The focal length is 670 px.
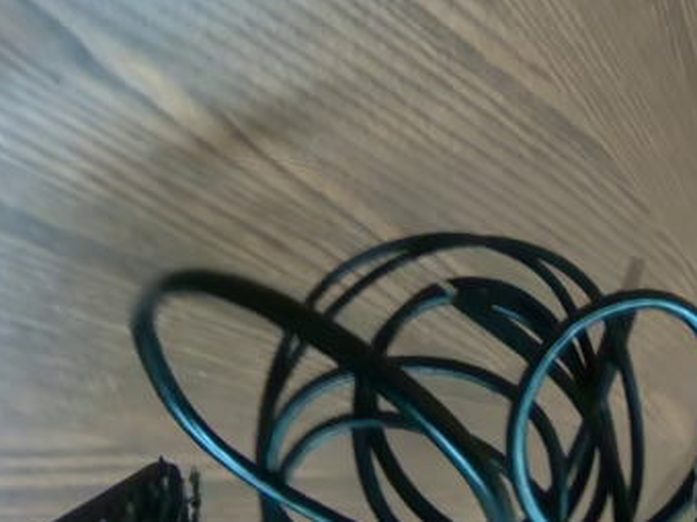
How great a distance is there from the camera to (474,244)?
0.41m

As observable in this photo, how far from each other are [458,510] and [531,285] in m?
0.23

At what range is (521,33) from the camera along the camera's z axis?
0.35 metres

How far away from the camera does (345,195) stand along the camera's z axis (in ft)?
1.11

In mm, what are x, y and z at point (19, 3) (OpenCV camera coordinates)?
(-105, -84, 234)

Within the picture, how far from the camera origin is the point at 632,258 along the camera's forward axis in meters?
0.53

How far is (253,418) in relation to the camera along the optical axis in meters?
0.38

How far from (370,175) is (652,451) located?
0.64m

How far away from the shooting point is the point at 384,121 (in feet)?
1.08

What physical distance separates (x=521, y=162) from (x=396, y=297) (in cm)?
11.2

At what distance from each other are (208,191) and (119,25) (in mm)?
76

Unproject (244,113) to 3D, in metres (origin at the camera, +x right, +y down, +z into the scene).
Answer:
(-0.042, -0.062, 0.292)

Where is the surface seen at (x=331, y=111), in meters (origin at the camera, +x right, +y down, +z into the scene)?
(-0.007, -0.069, 0.312)

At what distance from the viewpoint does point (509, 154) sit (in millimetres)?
388

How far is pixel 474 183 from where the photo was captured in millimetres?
385

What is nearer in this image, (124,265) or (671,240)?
(124,265)

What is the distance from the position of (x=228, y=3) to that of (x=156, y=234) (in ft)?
0.33

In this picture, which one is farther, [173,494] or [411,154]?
[411,154]

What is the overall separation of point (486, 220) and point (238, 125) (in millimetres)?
176

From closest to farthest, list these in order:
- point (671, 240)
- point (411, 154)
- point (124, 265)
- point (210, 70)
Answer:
point (210, 70) < point (124, 265) < point (411, 154) < point (671, 240)

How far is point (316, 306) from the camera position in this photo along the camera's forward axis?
14.41 inches

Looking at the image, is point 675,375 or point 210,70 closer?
point 210,70

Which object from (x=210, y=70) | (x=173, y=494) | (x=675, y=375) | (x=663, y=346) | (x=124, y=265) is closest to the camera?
(x=173, y=494)
